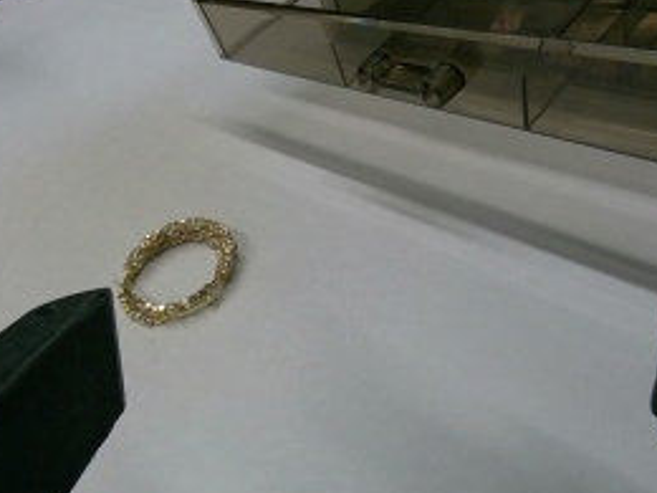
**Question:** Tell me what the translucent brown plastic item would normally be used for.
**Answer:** It looks like a container or drawer unit, normally used for storing and organizing small items.

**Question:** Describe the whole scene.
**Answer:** A sparkly gold ring-shaped item, like a bracelet, lies on a plain whitish surface. A translucent smoky-brown plastic container with a handle-like piece on its front sits at the top right. Dark gripper fingers show at the left and right edges.

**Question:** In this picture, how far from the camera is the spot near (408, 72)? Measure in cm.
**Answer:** 16.9 centimeters

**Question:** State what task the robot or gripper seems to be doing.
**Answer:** The gripper seems to be positioned to pick up the sparkly gold bracelet-like ring, though its fingers aren't holding it yet.

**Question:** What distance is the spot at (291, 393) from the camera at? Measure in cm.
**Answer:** 15.4 centimeters

